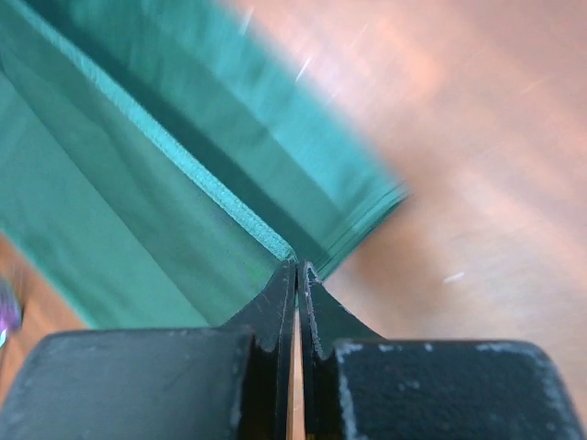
The camera is separated from pixel (424, 398) by 30 mm.
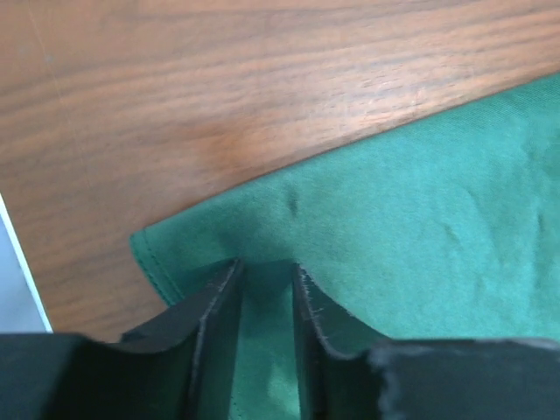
The camera is separated from pixel (8, 257) by 141 mm.
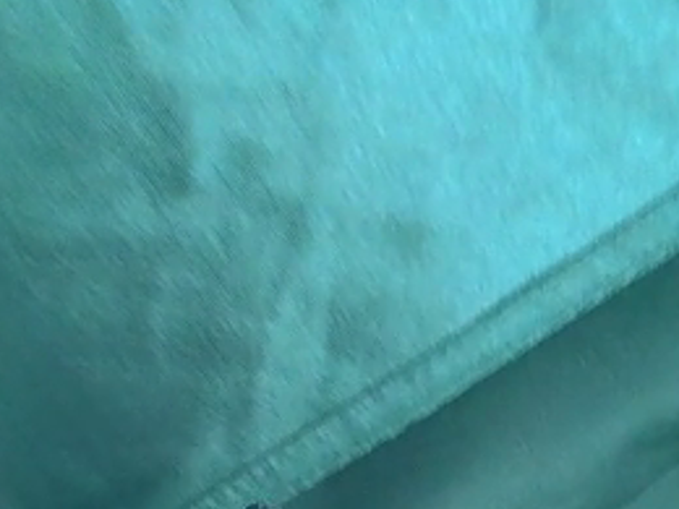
The camera is separated from pixel (573, 123) by 179 mm.
